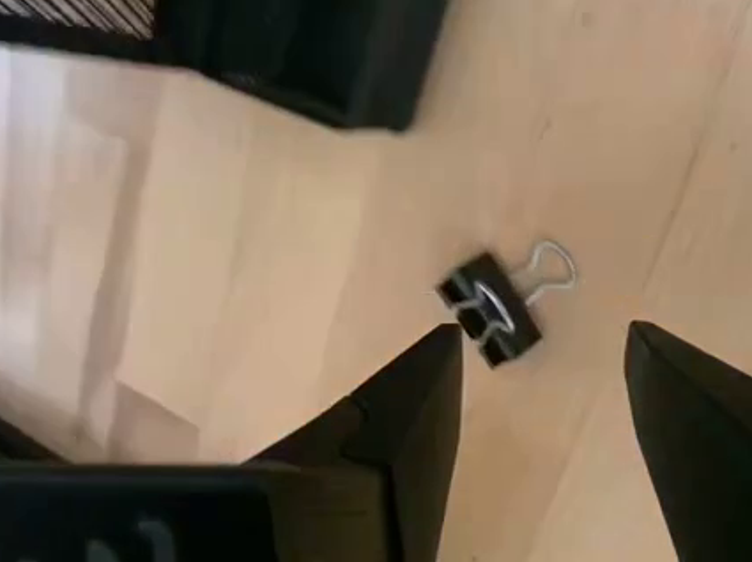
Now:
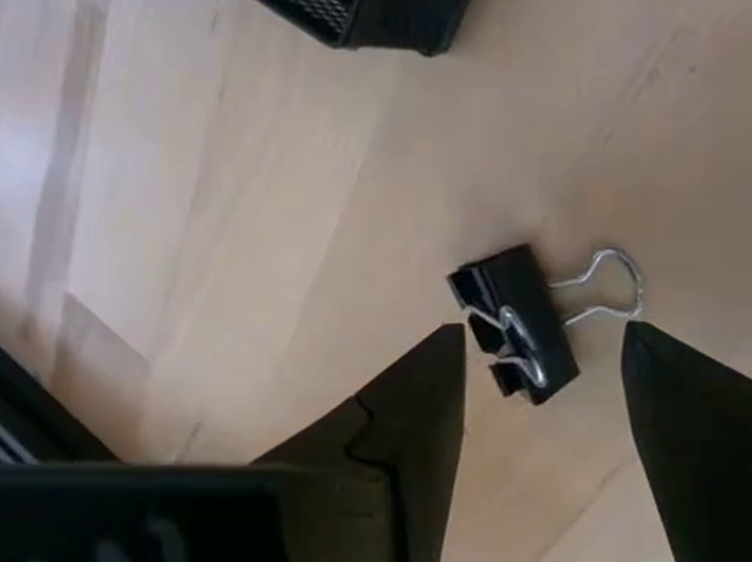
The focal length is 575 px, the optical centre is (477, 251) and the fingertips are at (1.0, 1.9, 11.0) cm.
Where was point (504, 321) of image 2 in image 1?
[479, 306]
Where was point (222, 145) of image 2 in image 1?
[251, 229]
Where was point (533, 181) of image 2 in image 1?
[483, 207]
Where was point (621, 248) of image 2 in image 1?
[553, 240]
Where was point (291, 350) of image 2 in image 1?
[321, 380]
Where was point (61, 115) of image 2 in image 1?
[112, 236]
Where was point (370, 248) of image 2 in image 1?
[374, 281]
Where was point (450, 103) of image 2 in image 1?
[418, 165]
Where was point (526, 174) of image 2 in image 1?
[478, 204]
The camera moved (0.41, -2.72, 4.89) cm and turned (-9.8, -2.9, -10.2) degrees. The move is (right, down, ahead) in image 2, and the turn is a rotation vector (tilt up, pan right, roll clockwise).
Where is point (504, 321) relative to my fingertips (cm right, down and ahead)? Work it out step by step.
In image 1: (479, 306)
Lens distortion: small
With the camera's turn undone = (479, 306) rotated by (9.8, 2.9, 10.2) degrees = (507, 210)
Shift in y = 210 − 321 = -111 px
Pixels from centre = 210 − 251 = -41 px
Depth = (focal length × move down − pixels from centre × move ahead) ÷ shift = (575 × (-2.72) − (-41) × 4.89) ÷ (-111) = (-1564 − (-200.49)) ÷ (-111) = -1363.51 ÷ (-111) = 12.3 cm
Right of the camera = (x − centre x) × depth ÷ focal length = (504 − 477) × 12.3 ÷ 575 = 0.6 cm
Down from the camera = (y − centre y) × depth ÷ focal length = (321 − 251) × 12.3 ÷ 575 = 1.5 cm
Offset = (right, down, depth) − fingertips = (0.6, 1.5, 12.3) − (1.0, 1.9, 11.0) = (-0.4, -0.4, 1.3) cm
Is that point where the fingertips would close? maybe
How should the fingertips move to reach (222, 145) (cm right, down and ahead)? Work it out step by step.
In image 1: (251, 229)
Lens distortion: small
With the camera's turn undone = (251, 229) rotated by (9.8, 2.9, 10.2) degrees = (295, 93)
Shift in x = 295 − 222 = 73 px
Pixels from centre = 295 − 477 = -182 px
Depth = (focal length × move right − pixels from centre × move ahead) ÷ shift = (575 × 0.41 − (-182) × 4.89) ÷ 73 = (235.75 − (-889.98)) ÷ 73 = 1125.73 ÷ 73 = 15.4 cm
Right of the camera = (x − centre x) × depth ÷ focal length = (222 − 477) × 15.4 ÷ 575 = -6.8 cm
Down from the camera = (y − centre y) × depth ÷ focal length = (145 − 251) × 15.4 ÷ 575 = -2.8 cm
Offset = (right, down, depth) − fingertips = (-6.8, -2.8, 15.4) − (1.0, 1.9, 11.0) = (-7.8, -4.7, 4.4) cm
Is that point where the fingertips would close? no
